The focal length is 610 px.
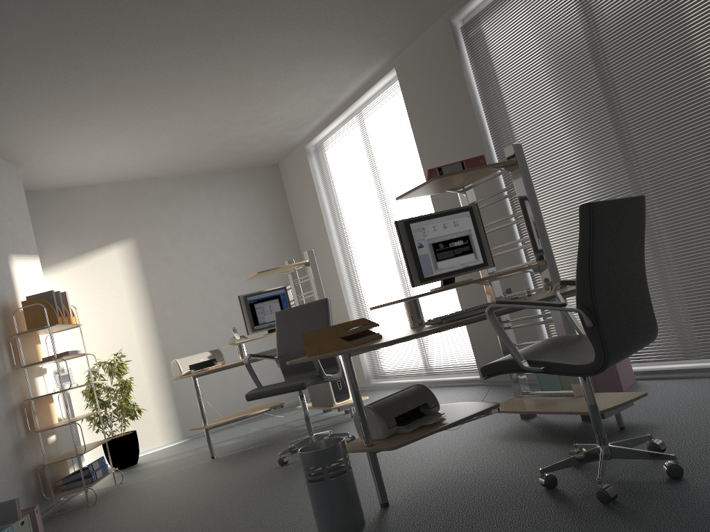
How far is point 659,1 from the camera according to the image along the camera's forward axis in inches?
138

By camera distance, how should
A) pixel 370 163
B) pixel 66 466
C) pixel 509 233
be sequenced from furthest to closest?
pixel 370 163
pixel 66 466
pixel 509 233

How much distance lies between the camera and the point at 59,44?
3880 millimetres

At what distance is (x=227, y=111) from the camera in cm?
572

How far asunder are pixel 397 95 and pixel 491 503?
161 inches

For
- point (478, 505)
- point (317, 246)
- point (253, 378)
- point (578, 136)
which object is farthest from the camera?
point (317, 246)

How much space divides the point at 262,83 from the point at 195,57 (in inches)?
33.8

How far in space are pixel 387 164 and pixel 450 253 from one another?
2.77 m

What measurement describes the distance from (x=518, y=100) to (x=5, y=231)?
14.1 feet

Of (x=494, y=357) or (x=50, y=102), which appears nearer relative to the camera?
(x=50, y=102)

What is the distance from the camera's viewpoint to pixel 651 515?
2.00m

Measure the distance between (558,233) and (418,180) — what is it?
1773mm

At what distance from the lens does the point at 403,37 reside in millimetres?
5103

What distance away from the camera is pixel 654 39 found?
11.7ft

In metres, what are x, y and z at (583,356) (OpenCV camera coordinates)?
(0.87, 0.34, 2.33)

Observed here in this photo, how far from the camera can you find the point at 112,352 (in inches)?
258

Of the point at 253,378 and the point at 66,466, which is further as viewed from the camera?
the point at 66,466

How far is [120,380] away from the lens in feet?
20.1

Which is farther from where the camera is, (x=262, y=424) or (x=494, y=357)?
(x=262, y=424)

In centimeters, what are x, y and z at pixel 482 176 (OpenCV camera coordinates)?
(74, -52, 356)

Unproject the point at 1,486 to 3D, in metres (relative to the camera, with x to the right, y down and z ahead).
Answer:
(-2.41, 1.50, 4.18)

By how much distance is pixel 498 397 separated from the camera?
4599 mm

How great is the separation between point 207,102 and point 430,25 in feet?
6.63
